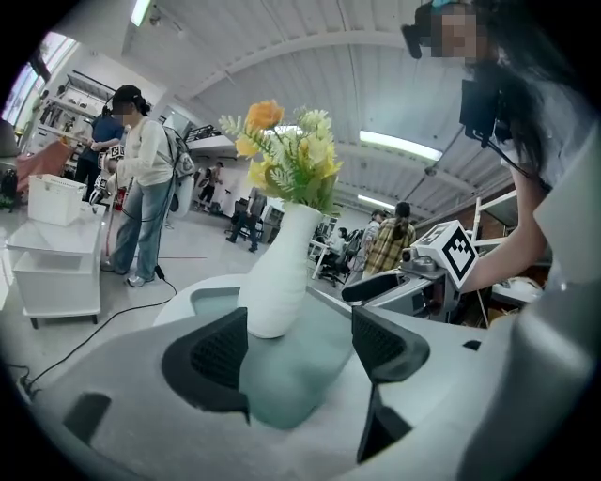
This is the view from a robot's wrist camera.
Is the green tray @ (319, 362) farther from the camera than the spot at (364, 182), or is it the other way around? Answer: spot at (364, 182)
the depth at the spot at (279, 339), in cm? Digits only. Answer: 20.0
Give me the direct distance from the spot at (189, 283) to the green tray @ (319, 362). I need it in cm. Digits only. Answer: 151.0
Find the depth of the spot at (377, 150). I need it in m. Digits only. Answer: 2.360
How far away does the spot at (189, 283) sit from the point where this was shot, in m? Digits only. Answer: 1.157
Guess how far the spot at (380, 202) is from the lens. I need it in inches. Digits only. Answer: 153.5
